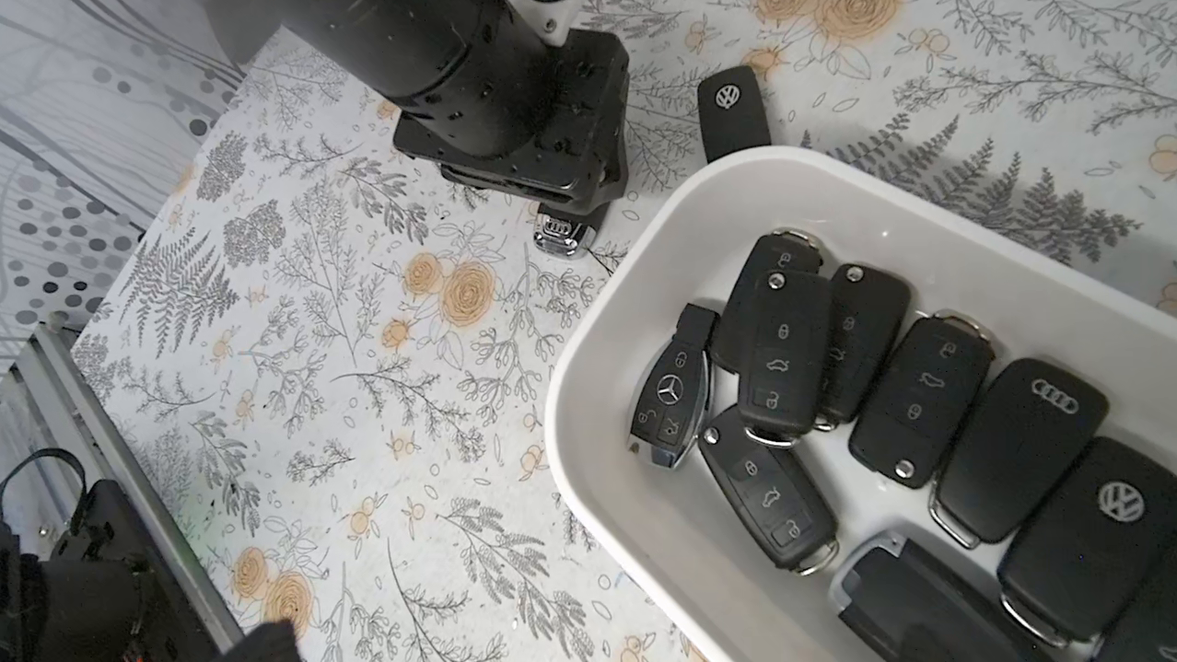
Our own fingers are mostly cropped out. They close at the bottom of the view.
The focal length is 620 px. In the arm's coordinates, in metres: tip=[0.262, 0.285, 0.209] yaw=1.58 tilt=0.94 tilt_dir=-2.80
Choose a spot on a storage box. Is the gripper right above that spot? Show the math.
Storage box: pixel (588, 376)
Where the gripper would land: (783, 616)
Error right in the picture ≈ -0.068 m
Error up in the picture ≈ 0.091 m
Picture right, in the arm's axes = (cos(yaw), sin(yaw)) = (cos(1.58), sin(1.58)) = (-0.009, 1.000)
Picture up, in the arm's axes = (-sin(yaw), cos(yaw)) = (-1.000, -0.009)
Move = error right × picture right + error up × picture up = -0.068 × (-0.009, 1.000) + 0.091 × (-1.000, -0.009) = (-0.090, -0.069) m
Goal = tip + move = (0.262, 0.285) + (-0.090, -0.069) = (0.172, 0.216) m
Length of the move = √((-0.090)² + (-0.069)²) = 0.113 m
Lined up (within 0.02 m)? 0.113 ≥ 0.02, so no
